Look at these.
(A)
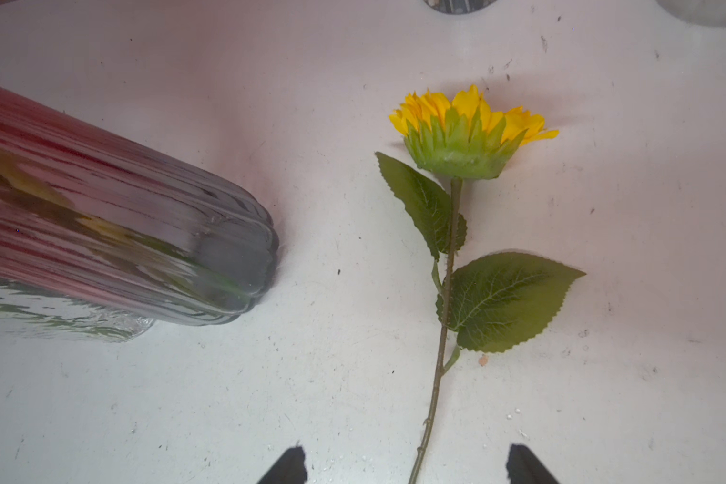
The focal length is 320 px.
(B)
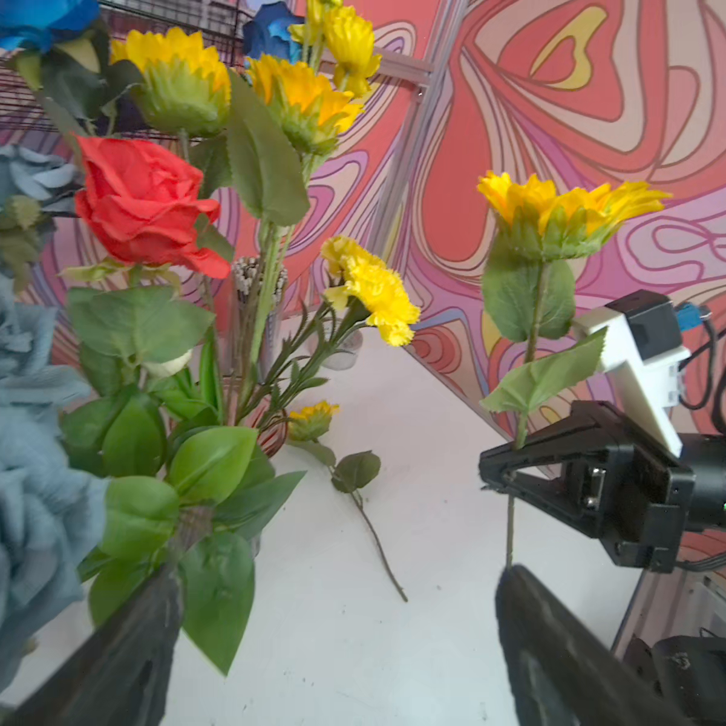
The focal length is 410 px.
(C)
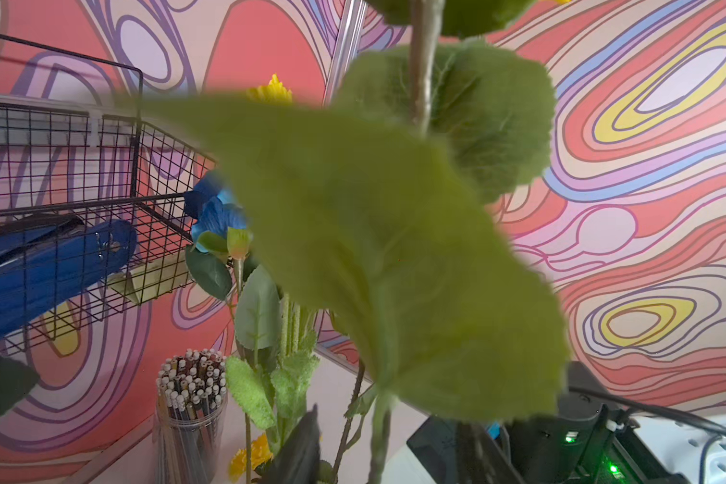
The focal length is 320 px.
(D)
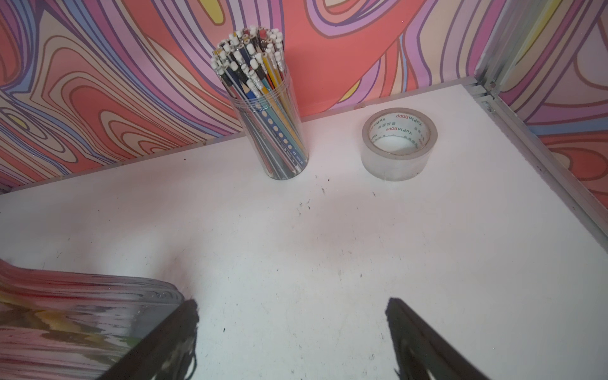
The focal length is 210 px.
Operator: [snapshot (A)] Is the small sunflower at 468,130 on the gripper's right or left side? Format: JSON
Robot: {"result": "right"}
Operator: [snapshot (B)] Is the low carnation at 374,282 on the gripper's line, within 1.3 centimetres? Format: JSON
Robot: {"result": false}
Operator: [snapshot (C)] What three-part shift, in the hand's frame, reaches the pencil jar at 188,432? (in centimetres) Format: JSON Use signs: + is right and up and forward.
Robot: {"right_cm": -25.0, "up_cm": -29.1, "forward_cm": 20.1}
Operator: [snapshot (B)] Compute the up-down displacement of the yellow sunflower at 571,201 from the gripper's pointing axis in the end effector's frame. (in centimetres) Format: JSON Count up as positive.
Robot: {"up_cm": 6.1}
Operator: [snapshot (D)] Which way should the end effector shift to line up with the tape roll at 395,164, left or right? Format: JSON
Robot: {"result": "right"}
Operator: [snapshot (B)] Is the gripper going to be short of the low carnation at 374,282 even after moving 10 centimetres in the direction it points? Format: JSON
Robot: {"result": true}
